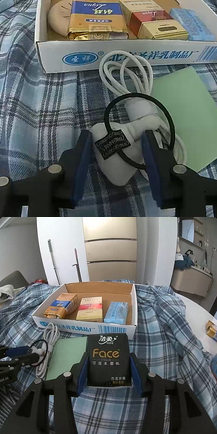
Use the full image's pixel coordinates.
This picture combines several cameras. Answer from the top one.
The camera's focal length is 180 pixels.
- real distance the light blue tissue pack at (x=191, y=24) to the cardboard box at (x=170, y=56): 76 millimetres.
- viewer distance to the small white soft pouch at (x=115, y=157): 113 millimetres.
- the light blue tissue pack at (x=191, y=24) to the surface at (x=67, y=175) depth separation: 120 millimetres.
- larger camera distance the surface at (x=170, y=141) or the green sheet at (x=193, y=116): The green sheet at (x=193, y=116).
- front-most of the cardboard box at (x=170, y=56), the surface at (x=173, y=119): The surface at (x=173, y=119).
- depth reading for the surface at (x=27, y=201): 67 millimetres.
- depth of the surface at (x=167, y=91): 160 millimetres.
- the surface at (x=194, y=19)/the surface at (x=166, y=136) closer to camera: The surface at (x=166, y=136).
